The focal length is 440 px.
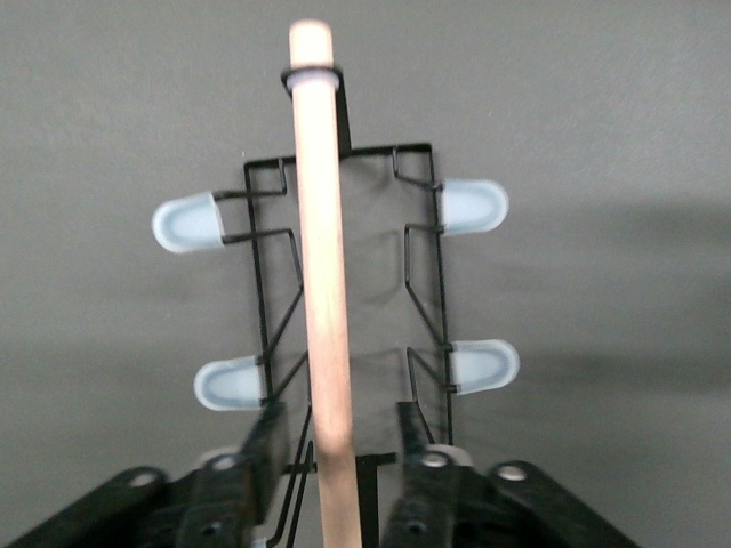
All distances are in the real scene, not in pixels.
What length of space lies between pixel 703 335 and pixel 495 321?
15.9 centimetres

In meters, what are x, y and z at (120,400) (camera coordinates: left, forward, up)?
(0.185, 0.327, -0.090)

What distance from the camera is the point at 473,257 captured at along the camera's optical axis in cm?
32.3

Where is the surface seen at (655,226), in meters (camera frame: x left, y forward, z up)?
(-0.211, 0.324, 0.039)

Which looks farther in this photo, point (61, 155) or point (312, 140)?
point (61, 155)

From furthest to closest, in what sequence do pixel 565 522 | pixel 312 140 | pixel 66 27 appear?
pixel 66 27, pixel 312 140, pixel 565 522

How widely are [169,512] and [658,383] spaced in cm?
35.3

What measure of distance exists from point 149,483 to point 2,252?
0.30 meters

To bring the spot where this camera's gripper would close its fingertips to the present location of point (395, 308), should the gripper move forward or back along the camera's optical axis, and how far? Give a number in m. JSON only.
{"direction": "forward", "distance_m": 0.161}

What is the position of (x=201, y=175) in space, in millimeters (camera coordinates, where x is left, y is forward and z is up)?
(119, 314, 74)

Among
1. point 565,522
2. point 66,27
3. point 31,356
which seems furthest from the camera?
point 31,356

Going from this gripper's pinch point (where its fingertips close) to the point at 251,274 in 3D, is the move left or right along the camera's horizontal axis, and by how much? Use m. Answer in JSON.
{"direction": "left", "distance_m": 0.075}

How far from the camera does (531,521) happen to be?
9.3 cm

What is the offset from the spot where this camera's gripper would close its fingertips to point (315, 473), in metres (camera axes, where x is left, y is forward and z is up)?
(0.030, 0.173, -0.087)

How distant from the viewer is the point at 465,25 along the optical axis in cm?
30.8

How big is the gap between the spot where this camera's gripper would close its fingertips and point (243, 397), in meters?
0.07

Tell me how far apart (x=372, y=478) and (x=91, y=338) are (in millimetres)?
234

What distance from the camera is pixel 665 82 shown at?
1.032 ft

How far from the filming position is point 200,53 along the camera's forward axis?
0.31m

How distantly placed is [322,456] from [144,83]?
0.29m

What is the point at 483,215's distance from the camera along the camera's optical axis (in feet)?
0.72

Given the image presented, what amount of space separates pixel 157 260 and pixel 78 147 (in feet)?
0.31

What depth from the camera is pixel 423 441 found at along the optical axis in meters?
0.13

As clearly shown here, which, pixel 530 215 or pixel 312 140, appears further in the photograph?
pixel 530 215

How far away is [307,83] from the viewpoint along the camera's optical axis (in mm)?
142

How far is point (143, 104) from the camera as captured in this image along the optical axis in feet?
1.01
